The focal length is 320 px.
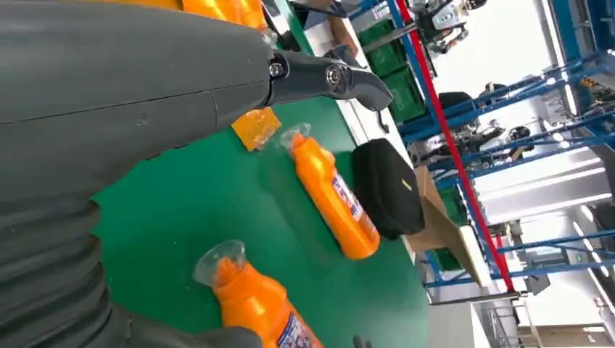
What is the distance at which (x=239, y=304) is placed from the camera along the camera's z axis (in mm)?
333

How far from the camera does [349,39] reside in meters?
1.05

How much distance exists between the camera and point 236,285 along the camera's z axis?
335 millimetres

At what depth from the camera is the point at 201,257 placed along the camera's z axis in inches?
14.25

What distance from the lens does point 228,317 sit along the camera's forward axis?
13.24 inches
